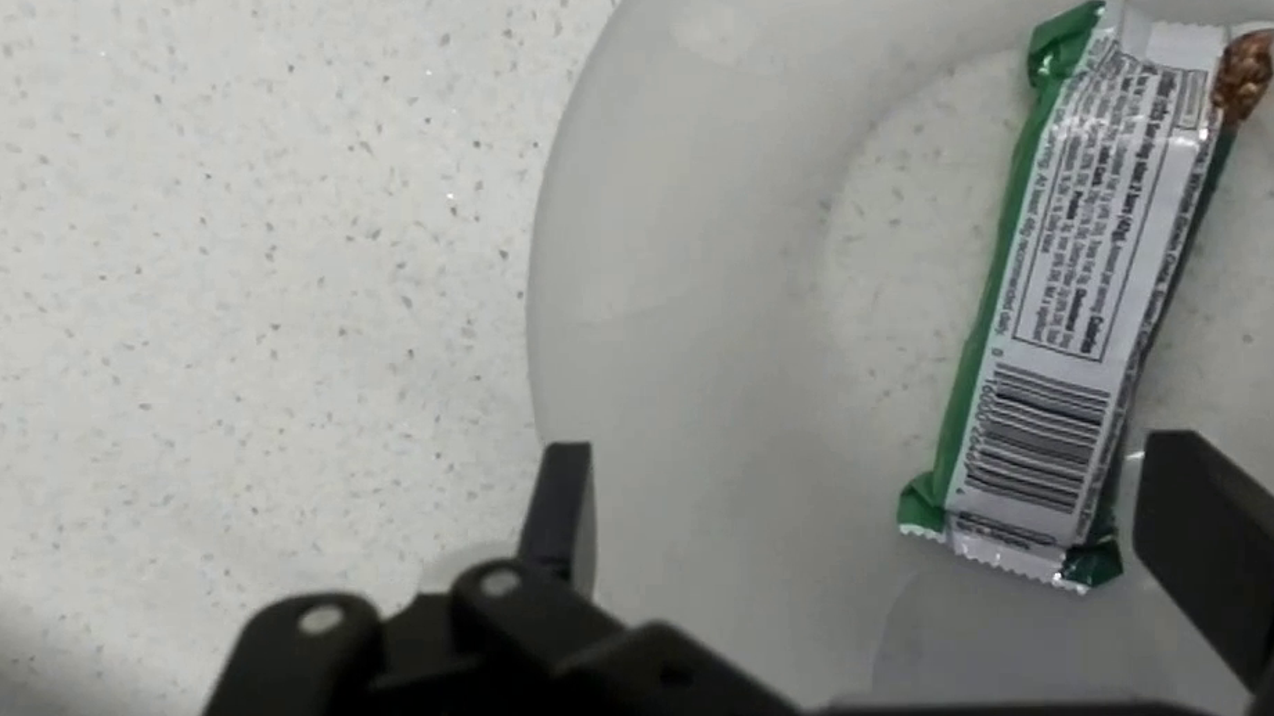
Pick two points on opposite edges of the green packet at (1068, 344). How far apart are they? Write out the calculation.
True span: about 12.8 cm
Endpoints: (1005, 568), (1160, 22)
Span in pixels = sqrt((1160 - 1005)^2 + (568 - 22)^2) = 568 px
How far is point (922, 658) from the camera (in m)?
0.267
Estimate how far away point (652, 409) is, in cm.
22.6
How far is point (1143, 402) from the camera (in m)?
0.248
